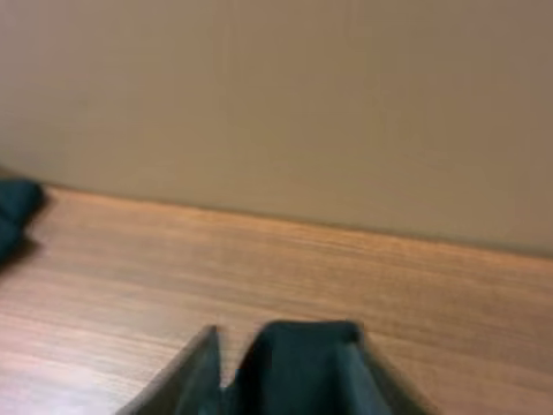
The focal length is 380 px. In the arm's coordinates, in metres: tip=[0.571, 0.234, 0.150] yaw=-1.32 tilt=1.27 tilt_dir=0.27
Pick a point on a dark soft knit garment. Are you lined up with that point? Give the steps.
Dark soft knit garment: at (2, 202)
Where the gripper would land if lowered straight down: below the image
Error right in the image ≈ -0.281 m
Error up in the image ≈ 0.217 m
Image right, in the arm's axes = (cos(yaw), sin(yaw)) = (cos(-1.32), sin(-1.32)) = (0.248, -0.969)
Image up, in the arm's axes = (-sin(yaw), cos(yaw)) = (0.969, 0.248)
Move = error right * image right + error up * image up = -0.281 * (0.248, -0.969) + 0.217 * (0.969, 0.248) = (0.141, 0.326) m
New position = tip + move = (0.571, 0.234) + (0.141, 0.326) = (0.712, 0.560) m
Length of the move = sqrt(0.141^2 + 0.326^2) = 0.355 m
Lined up (within 0.02 m)? 0.355 >= 0.02, so no
